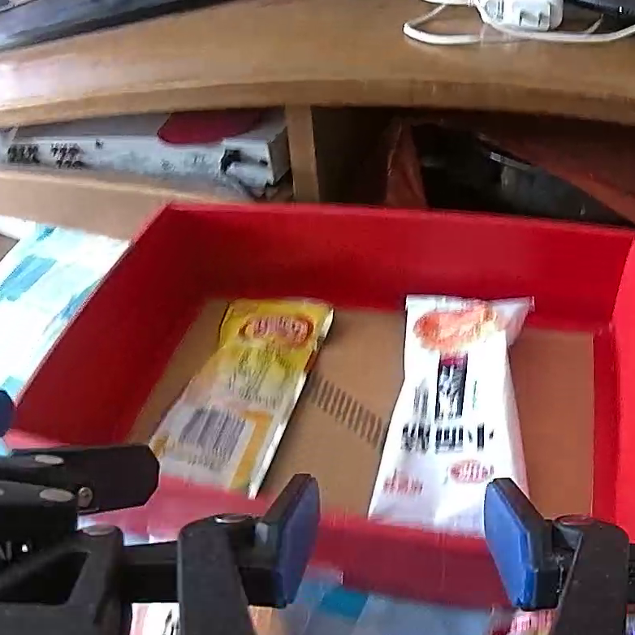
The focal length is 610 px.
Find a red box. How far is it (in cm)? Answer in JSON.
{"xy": [586, 278], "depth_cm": 31.9}
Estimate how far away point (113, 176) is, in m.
0.409
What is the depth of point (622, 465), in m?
0.262
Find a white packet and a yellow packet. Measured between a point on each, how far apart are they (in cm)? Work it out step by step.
White packet: pixel (455, 432), depth ≈ 27.7 cm
Yellow packet: pixel (221, 432), depth ≈ 28.8 cm
Offset across the image ≈ 11.4 cm
Depth offset = 28.8 - 27.7 = 1.1 cm
Straight-line distance = sqrt(offset across the image^2 + depth offset^2) = sqrt(11.4^2 + 1.1^2) = 11.5 cm
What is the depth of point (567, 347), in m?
0.331
